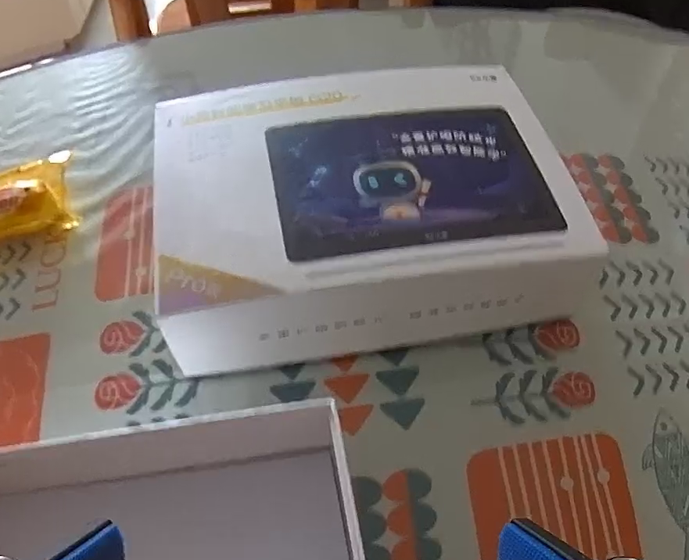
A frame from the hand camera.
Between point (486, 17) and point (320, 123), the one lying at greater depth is point (486, 17).
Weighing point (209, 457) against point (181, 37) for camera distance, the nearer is point (209, 457).
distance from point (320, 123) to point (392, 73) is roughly 0.075 m
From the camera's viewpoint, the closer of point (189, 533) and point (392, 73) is point (189, 533).
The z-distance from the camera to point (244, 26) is 0.562 m.
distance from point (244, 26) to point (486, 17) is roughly 0.252 m
